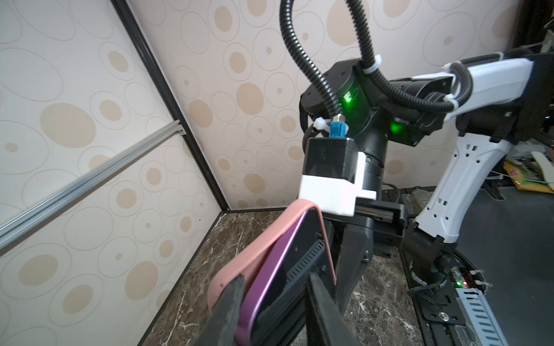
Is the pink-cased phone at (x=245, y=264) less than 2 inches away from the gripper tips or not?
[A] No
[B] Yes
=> [B] Yes
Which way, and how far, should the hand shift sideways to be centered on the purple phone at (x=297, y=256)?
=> right: 0.5 inches
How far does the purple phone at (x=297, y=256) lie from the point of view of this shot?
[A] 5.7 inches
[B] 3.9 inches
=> [B] 3.9 inches
